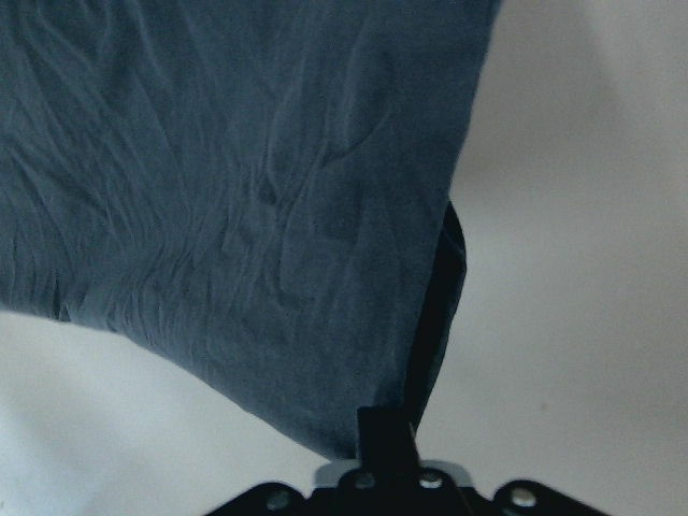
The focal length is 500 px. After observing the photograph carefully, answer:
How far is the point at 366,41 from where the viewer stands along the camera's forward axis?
0.205 m

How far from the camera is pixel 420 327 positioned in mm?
176

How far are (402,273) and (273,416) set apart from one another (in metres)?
0.085

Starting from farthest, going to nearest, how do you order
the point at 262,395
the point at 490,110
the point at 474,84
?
the point at 490,110
the point at 262,395
the point at 474,84

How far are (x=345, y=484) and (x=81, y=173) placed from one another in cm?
28.7

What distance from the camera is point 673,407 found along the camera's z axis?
254 millimetres

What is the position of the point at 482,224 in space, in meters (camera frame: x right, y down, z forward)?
(0.071, -0.017, 0.259)

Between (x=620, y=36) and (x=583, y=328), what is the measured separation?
141 mm

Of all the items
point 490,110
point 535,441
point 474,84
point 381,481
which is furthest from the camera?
point 535,441

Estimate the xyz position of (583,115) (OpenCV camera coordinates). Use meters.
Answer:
(0.113, -0.067, 0.237)

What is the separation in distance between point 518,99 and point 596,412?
0.173 meters

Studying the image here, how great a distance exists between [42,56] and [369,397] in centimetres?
29.0

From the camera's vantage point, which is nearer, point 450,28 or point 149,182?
point 450,28

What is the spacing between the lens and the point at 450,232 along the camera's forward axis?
0.597 ft

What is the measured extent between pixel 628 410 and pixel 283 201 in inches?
8.28

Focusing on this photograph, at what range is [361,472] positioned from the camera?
111 mm

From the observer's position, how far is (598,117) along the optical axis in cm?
23.5

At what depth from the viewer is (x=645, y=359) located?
25.2 cm

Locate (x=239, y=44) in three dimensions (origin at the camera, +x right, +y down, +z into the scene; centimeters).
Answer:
(-5.3, -10.6, 24.9)

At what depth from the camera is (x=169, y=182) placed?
0.287 m

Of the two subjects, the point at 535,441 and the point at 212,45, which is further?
the point at 535,441

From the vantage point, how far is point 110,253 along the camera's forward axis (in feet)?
1.031

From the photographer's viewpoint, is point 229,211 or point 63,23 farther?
point 63,23
